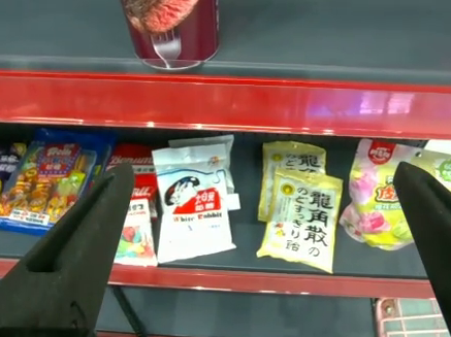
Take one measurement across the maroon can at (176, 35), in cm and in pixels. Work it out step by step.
Real size ~ 6.0 cm
Edges: (131, 35), (217, 35)
Size in the image = 217 - 131 = 86 px
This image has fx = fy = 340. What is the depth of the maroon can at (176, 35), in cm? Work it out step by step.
Distance from the camera = focal length * real size / size in the image = 340 * 6.0 / 86 = 23.7 cm
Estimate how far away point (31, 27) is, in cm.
28.2
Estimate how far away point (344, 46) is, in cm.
26.4
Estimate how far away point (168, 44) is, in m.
0.228
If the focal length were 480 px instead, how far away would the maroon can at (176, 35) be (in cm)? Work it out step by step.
Distance from the camera = focal length * real size / size in the image = 480 * 6.0 / 86 = 33.5 cm
